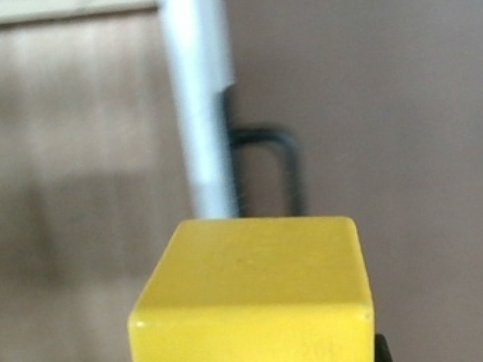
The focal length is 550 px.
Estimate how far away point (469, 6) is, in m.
0.39
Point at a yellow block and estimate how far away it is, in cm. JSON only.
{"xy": [252, 317], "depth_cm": 12.2}
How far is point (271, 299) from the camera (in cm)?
12.6
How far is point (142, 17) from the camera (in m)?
0.28
